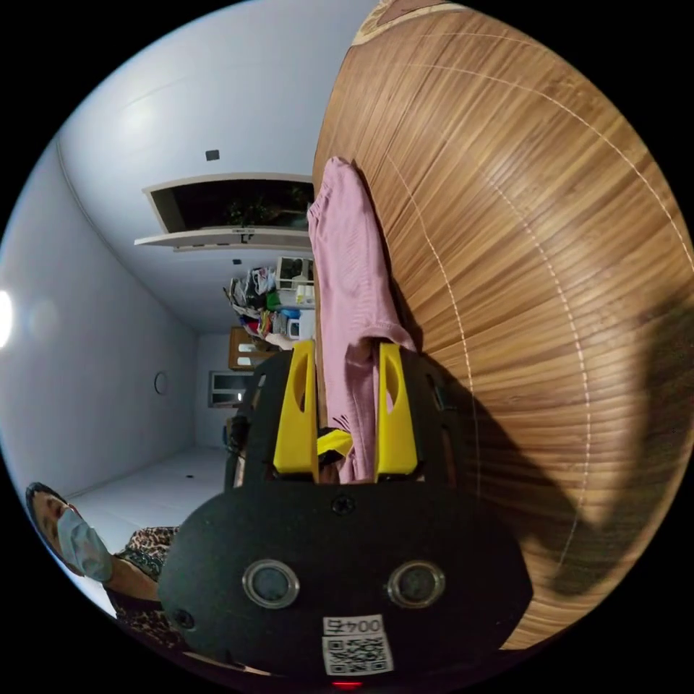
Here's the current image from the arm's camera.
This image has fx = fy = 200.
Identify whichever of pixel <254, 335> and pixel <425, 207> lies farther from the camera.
pixel <254, 335>
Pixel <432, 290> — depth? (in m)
0.154 m
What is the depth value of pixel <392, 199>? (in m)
0.199 m
